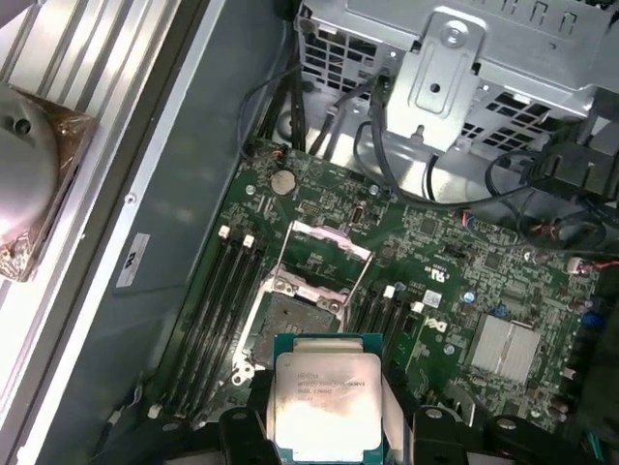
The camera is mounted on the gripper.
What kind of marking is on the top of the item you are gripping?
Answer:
It has several lines of faint printed text on its metal surface.
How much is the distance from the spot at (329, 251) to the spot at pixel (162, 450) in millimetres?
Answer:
I get 225mm.
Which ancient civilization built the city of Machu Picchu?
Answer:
Machu Picchu was built by the Inca civilization.
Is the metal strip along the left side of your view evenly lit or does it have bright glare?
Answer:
It has bright glare, with parts of it looking washed out to white.
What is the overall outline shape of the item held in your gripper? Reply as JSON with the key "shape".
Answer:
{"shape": "square"}
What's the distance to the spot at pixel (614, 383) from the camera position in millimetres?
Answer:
Looks like 257mm.
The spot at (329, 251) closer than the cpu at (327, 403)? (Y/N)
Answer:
N.
